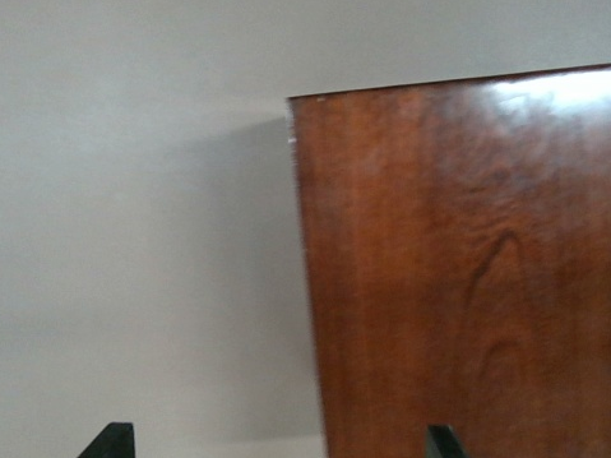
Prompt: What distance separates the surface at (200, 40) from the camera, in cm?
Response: about 56 centimeters

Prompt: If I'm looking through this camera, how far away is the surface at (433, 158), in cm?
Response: about 37 centimeters

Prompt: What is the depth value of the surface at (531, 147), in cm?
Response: about 36 centimeters

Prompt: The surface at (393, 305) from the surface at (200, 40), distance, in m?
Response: about 0.37 meters

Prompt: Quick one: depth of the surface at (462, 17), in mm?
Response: about 551 millimeters

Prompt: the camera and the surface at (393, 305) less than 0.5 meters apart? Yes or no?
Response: yes

